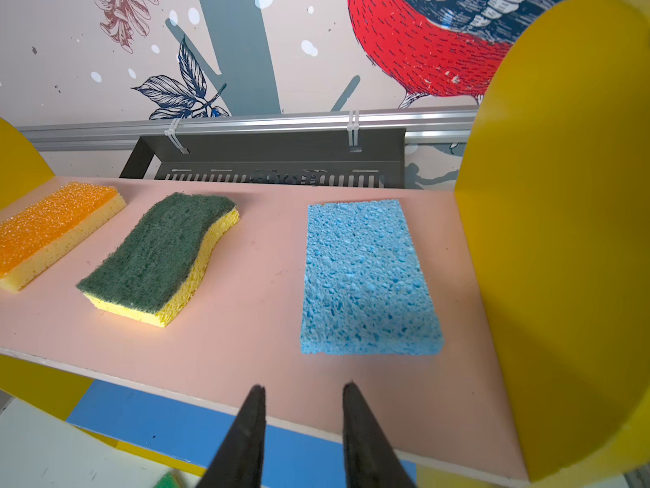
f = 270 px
Subtracting the depth of point (621,28) from that of point (141,291) gives 7.6 cm.
Subtracting the depth of point (527,424) from that of point (421,377) gives 2.3 cm.
Subtracting the depth of point (214,238) from that of point (10,411) gives 30.1 cm.
Measured from the camera, point (257,424) is 7.6 cm away.
Point (257,424) and point (141,291) are 13.4 cm apart.
